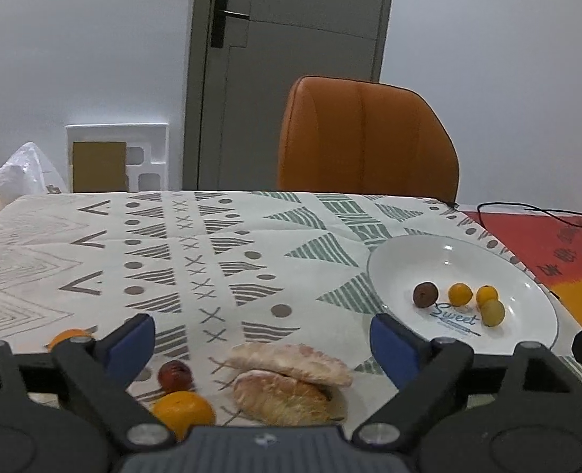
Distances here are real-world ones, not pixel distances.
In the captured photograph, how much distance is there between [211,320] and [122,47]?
1507 millimetres

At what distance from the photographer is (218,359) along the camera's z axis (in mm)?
287

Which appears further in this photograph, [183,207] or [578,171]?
[578,171]

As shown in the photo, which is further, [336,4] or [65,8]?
[336,4]

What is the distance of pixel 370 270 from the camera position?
35.8 centimetres

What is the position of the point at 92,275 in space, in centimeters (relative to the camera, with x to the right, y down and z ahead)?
(-18.9, 3.8, 34.4)

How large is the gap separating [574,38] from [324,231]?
36.23 inches

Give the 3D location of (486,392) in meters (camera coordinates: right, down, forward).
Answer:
(0.051, 0.040, 0.088)

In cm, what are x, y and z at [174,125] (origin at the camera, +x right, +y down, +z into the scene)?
(-50.2, -48.3, 161.3)

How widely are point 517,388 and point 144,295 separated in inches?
12.37

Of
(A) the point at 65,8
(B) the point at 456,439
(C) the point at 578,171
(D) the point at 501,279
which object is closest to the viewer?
(B) the point at 456,439

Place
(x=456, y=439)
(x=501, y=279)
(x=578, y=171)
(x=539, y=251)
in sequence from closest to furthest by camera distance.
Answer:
(x=456, y=439) → (x=501, y=279) → (x=539, y=251) → (x=578, y=171)

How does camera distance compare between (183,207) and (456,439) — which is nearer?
(456,439)

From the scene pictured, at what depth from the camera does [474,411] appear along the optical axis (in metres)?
0.06

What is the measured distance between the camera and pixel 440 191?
0.91 m

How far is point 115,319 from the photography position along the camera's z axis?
291mm

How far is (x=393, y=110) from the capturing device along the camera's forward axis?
0.88 meters

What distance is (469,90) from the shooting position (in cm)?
120.1

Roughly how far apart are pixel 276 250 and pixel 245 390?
0.671ft

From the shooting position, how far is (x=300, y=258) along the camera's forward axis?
0.43 m

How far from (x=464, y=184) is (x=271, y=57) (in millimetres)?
961

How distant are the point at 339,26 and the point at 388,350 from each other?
1781mm

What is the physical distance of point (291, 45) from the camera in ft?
5.20
